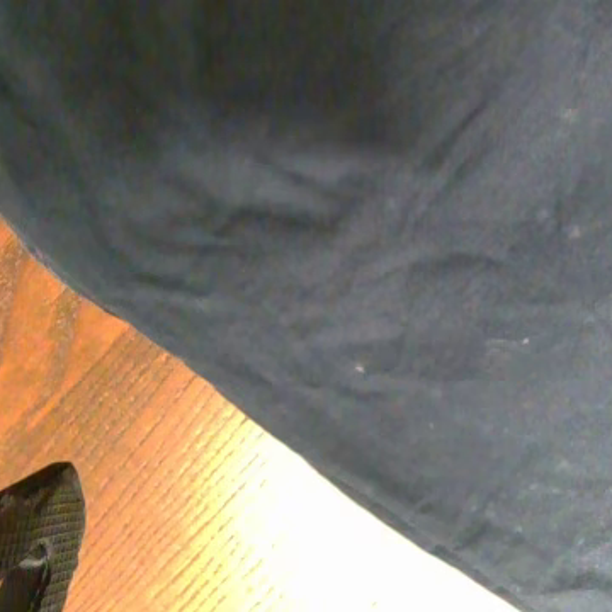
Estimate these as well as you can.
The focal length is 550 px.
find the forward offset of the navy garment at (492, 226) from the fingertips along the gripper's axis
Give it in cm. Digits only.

10.3

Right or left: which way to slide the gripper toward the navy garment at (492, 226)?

right

